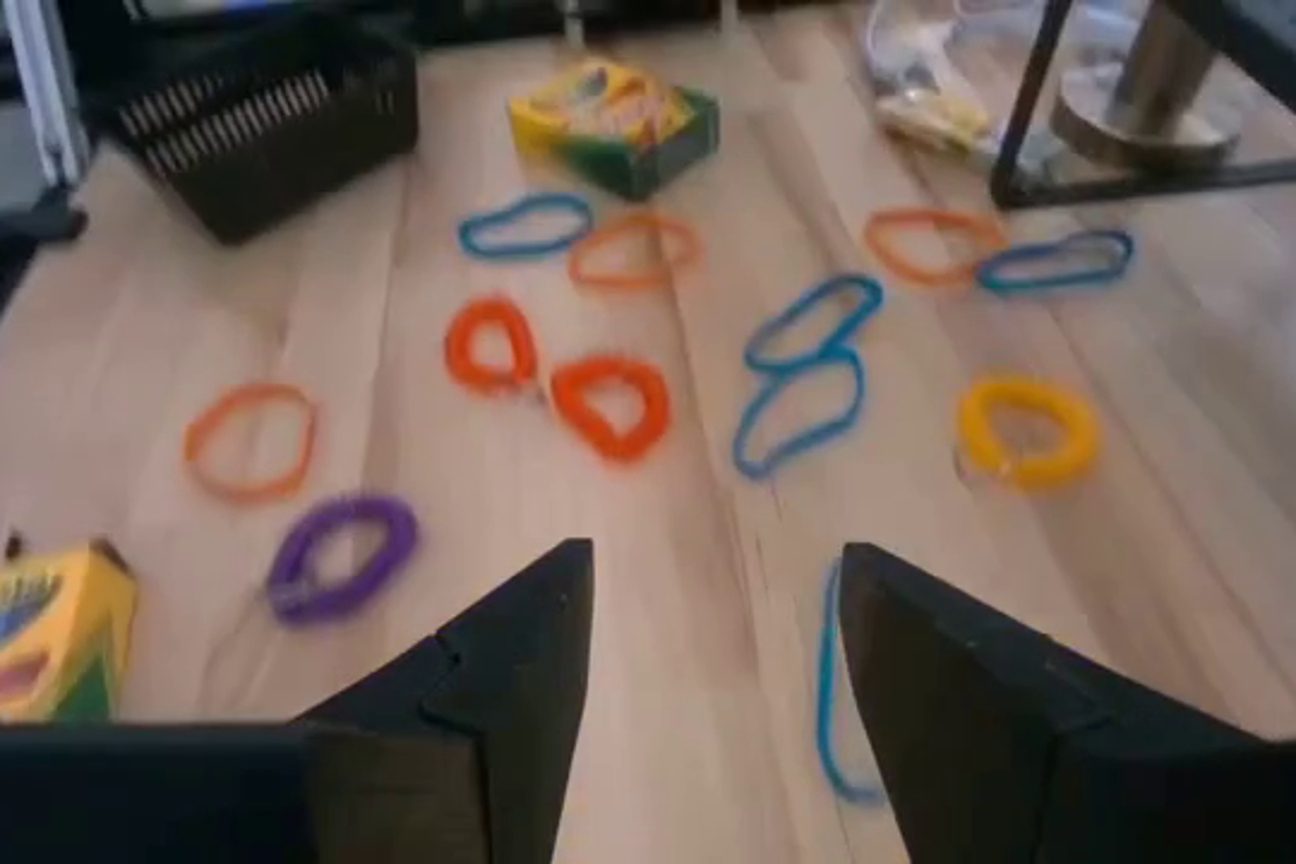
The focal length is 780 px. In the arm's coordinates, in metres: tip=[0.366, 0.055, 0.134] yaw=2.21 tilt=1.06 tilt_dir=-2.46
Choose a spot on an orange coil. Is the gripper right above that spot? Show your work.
Orange coil: at (250, 394)
Spot straight below the gripper: (737, 832)
Gap right in the picture ≈ -0.204 m
Gap up in the picture ≈ 0.178 m
Picture right, in the arm's axes = (cos(yaw), sin(yaw)) = (cos(2.21), sin(2.21)) = (-0.597, 0.803)
Picture up, in the arm's axes = (-sin(yaw), cos(yaw)) = (-0.803, -0.597)
Move = gap right · picture right + gap up · picture up = -0.204 · (-0.597, 0.803) + 0.178 · (-0.803, -0.597) = (-0.021, -0.270) m
Goal = tip + move = (0.366, 0.055) + (-0.021, -0.270) = (0.345, -0.215) m
Length of the move = √((-0.021)² + (-0.270)²) = 0.271 m
Lined up (within 0.02 m)? 0.271 ≥ 0.02, so no
